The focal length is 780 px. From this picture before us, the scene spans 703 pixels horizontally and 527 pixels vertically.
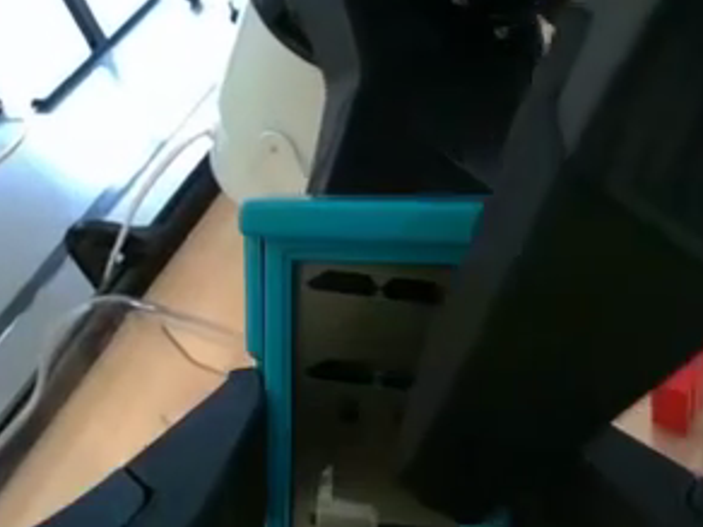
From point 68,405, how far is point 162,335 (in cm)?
7.3

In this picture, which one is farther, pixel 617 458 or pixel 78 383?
pixel 78 383

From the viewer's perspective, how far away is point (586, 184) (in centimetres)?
6.7

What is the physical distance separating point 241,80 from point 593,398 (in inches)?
14.60

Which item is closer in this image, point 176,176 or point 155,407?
point 155,407

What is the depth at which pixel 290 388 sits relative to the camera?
99mm

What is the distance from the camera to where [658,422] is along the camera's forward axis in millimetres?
373

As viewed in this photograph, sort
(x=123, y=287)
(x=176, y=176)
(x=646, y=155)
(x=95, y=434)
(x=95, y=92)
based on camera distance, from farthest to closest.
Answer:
(x=95, y=92) > (x=176, y=176) > (x=123, y=287) > (x=95, y=434) > (x=646, y=155)

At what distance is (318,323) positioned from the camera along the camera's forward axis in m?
0.098

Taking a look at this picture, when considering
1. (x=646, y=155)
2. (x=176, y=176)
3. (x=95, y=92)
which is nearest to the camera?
(x=646, y=155)

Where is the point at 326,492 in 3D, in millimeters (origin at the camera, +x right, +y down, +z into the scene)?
(-3, 30, 101)

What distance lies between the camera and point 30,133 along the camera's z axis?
2652 mm

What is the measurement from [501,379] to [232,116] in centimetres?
39.2

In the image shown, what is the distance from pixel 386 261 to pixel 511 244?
2.7 centimetres

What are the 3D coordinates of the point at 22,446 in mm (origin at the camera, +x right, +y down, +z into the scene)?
(-200, 111, 459)

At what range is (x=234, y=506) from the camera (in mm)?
75

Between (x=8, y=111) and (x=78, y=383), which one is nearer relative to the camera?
(x=78, y=383)

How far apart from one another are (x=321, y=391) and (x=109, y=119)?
2647 millimetres

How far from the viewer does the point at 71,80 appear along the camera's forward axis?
111.78 inches

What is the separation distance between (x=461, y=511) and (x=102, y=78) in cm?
294.0

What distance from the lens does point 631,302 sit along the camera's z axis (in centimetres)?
7.3

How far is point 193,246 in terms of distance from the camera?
55.9 cm

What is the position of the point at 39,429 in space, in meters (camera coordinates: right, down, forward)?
(-0.192, 0.102, 0.467)
